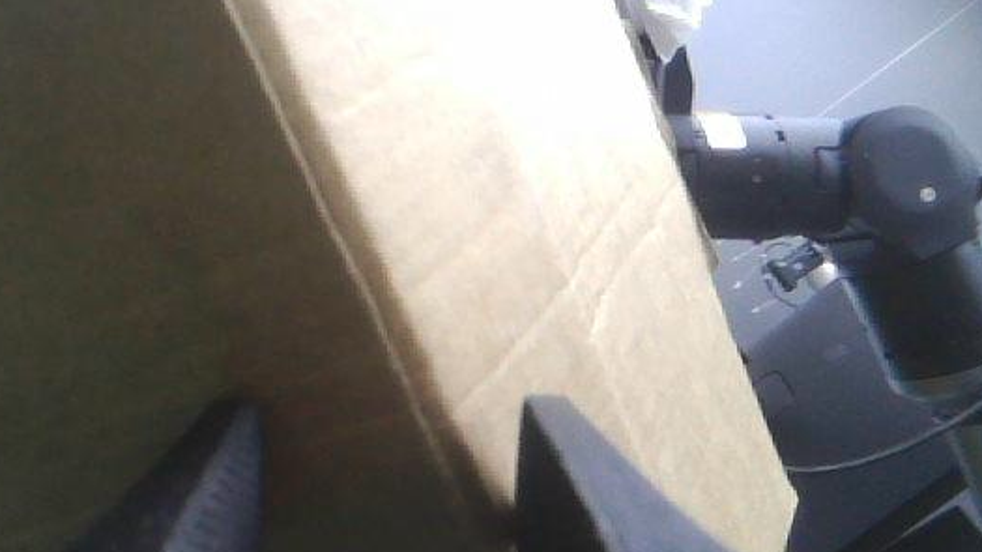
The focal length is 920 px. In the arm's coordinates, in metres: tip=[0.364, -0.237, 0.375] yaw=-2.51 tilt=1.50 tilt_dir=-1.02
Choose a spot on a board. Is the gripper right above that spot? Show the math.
Board: pixel (77, 191)
Spot straight below the gripper: (397, 462)
Gap right in the image ≈ -0.051 m
Gap up in the image ≈ 0.011 m
Image right, in the arm's axes = (cos(yaw), sin(yaw)) = (cos(-2.51), sin(-2.51)) = (-0.807, -0.590)
Image up, in the arm's axes = (-sin(yaw), cos(yaw)) = (0.590, -0.807)
Move = gap right · image right + gap up · image up = -0.051 · (-0.807, -0.590) + 0.011 · (0.590, -0.807) = (0.048, 0.021) m
New position = tip + move = (0.364, -0.237) + (0.048, 0.021) = (0.412, -0.216) m
Distance to move = √(0.048² + 0.021²) = 0.052 m
Lined up (within 0.02 m)? 0.052 ≥ 0.02, so no
